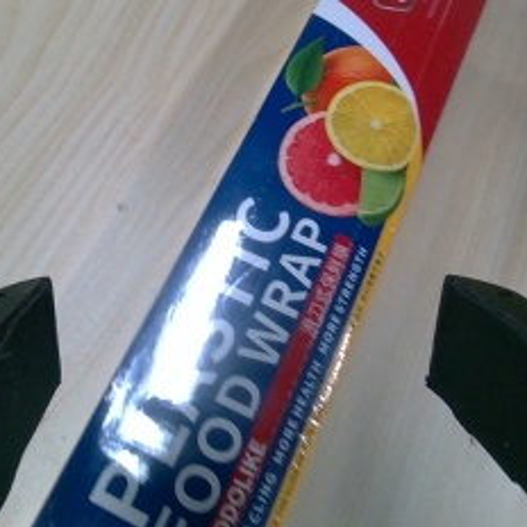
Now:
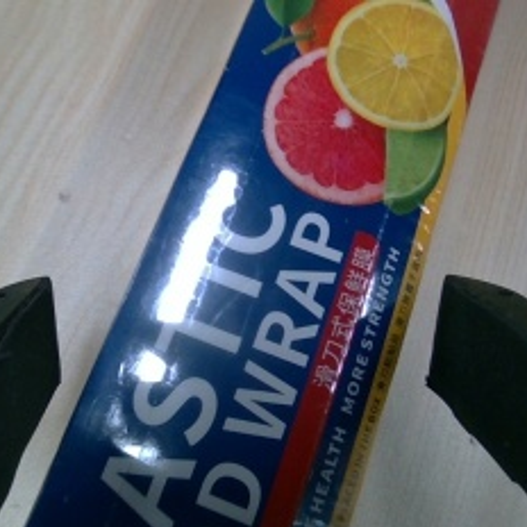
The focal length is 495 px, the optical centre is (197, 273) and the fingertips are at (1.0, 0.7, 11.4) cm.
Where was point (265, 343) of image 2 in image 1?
[269, 300]
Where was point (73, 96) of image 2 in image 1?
[135, 133]
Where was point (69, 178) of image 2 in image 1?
[125, 194]
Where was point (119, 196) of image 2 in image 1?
[163, 211]
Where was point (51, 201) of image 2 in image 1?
[110, 209]
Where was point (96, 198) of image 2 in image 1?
[145, 211]
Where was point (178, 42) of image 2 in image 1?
[217, 99]
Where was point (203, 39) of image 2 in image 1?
[236, 100]
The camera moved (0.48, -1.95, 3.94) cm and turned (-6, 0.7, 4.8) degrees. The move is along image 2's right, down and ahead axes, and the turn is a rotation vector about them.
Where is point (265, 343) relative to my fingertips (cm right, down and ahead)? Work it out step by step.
Match in image 1: (269, 300)
Lens distortion: small
Corrected for the turn = (269, 300) rotated by (6, -0.7, -4.8) degrees = (263, 242)
Parallax in y = 242 - 343 = -101 px
Pixels from centre = 242 - 273 = -31 px
Depth = (focal length * move down - pixels from centre * move ahead) / parallax = (495 * (-1.95) - (-31) * 3.94) / (-101) = (-965.25 - (-122.14)) / (-101) = -843.11 / (-101) = 8.3 cm
Right of the camera = (x - centre x) * depth / focal length = (265 - 197) * 8.3 / 495 = 1.1 cm
Down from the camera = (y - centre y) * depth / focal length = (343 - 273) * 8.3 / 495 = 1.2 cm
Offset = (right, down, depth) - fingertips = (1.1, 1.2, 8.3) - (1.0, 0.7, 11.4) = (0.1, 0.5, -3.1) cm
Between the fingers? maybe
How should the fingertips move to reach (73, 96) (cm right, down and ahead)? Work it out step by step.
Match in image 1: (135, 133)
Lens distortion: small
Corrected for the turn = (135, 133) rotated by (6, -0.7, -4.8) degrees = (112, 81)
Parallax in x = 112 - 73 = 39 px
Pixels from centre = 112 - 197 = -85 px
Depth = (focal length * move right - pixels from centre * move ahead) / parallax = (495 * 0.48 - (-85) * 3.94) / 39 = (237.6 - (-334.9)) / 39 = 572.5 / 39 = 14.7 cm
Right of the camera = (x - centre x) * depth / focal length = (73 - 197) * 14.7 / 495 = -3.7 cm
Down from the camera = (y - centre y) * depth / focal length = (96 - 273) * 14.7 / 495 = -5.3 cm
Offset = (right, down, depth) - fingertips = (-3.7, -5.3, 14.7) - (1.0, 0.7, 11.4) = (-4.7, -6.0, 3.3) cm
Between the fingers? no
